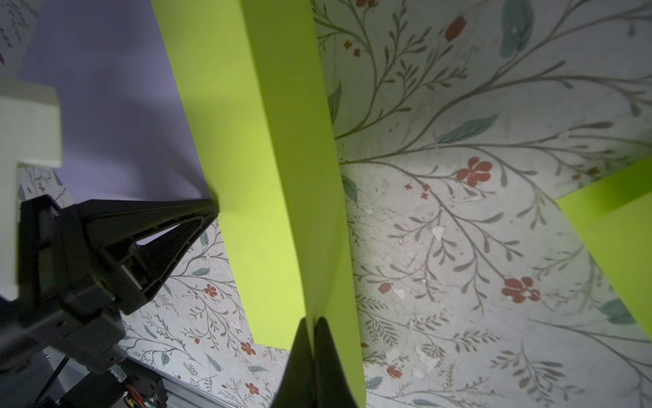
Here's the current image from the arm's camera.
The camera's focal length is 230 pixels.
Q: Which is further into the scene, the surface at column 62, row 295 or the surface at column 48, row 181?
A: The surface at column 48, row 181.
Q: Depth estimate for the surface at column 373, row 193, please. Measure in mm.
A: 151 millimetres.
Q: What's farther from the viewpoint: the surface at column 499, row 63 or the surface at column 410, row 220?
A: The surface at column 410, row 220.
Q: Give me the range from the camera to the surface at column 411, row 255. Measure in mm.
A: 156 millimetres.
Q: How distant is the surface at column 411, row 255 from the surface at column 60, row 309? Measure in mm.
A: 188 millimetres.
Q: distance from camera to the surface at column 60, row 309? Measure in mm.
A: 102 millimetres.
